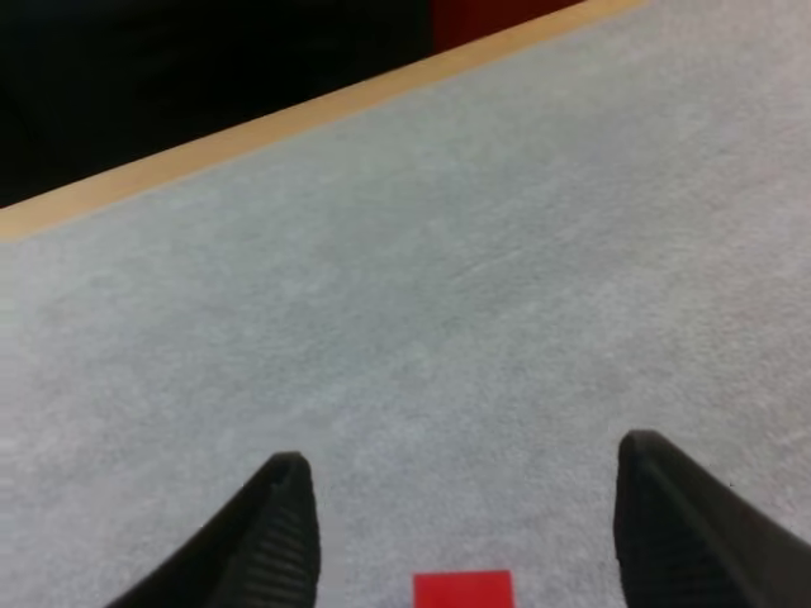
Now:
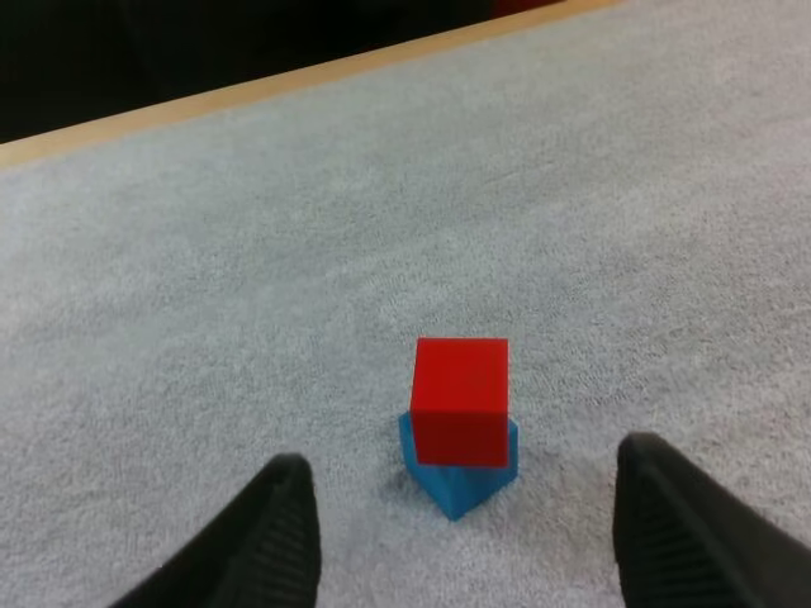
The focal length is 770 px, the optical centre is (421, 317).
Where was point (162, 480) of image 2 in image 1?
out of view
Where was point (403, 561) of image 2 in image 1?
out of view
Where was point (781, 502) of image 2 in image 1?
out of view
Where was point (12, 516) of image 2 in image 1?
out of view
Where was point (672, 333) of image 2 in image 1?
out of view
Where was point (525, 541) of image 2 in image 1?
out of view
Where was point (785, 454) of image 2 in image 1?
out of view
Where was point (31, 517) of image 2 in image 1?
out of view
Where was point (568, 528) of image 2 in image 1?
out of view
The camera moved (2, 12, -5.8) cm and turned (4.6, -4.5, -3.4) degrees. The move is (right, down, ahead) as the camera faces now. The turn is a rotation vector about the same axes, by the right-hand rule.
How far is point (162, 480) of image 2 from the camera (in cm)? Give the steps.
Match in image 1: out of view, so can't triangulate
Estimated depth ≈ 24.2 cm
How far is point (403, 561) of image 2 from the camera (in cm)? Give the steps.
Match in image 1: out of view, so can't triangulate
Estimated depth ≈ 21.4 cm
